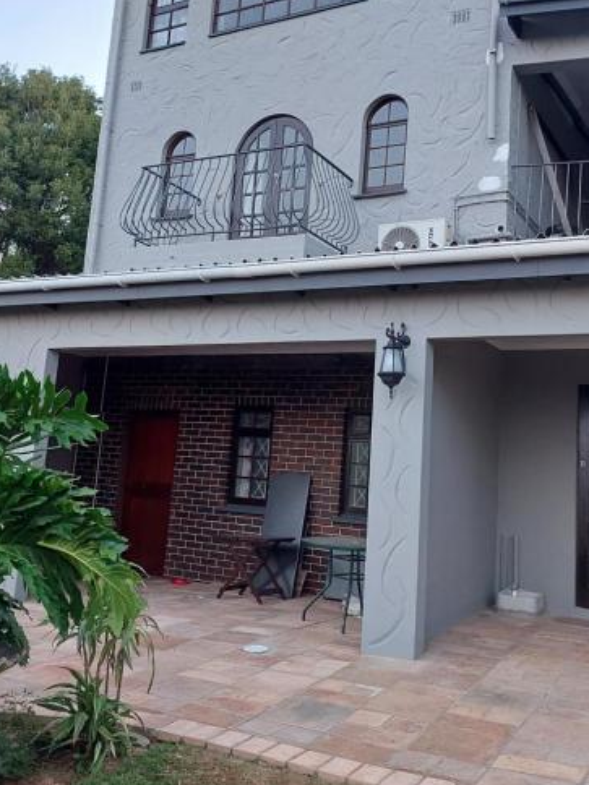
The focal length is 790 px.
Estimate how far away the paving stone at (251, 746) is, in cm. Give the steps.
Endpoints: (239, 739), (274, 746)
Real span ≈ 18.4 cm
Apparent span = sqrt((274 - 239)^2 + (746 - 739)^2) = 36 px
Depth = focal length * real span / apparent span = 790 * 18.4 / 36 = 403.8 cm
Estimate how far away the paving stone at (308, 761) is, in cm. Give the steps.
Endpoints: (289, 759), (325, 766)
Real span ≈ 17.4 cm
Apparent span = sqrt((325 - 289)^2 + (766 - 759)^2) = 37 px
Depth = focal length * real span / apparent span = 790 * 17.4 / 37 = 371.5 cm
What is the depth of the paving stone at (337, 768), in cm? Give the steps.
Endpoints: (322, 764), (355, 771)
Real span ≈ 16.0 cm
Apparent span = sqrt((355 - 322)^2 + (771 - 764)^2) = 34 px
Depth = focal length * real span / apparent span = 790 * 16.0 / 34 = 371.8 cm
